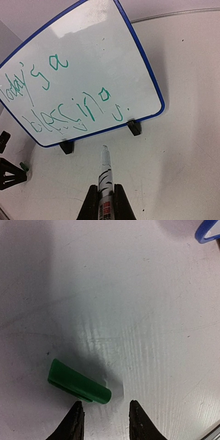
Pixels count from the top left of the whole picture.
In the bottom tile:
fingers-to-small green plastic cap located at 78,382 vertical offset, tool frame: Up: 0.023 m.
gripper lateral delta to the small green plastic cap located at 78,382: Left: 0.017 m.
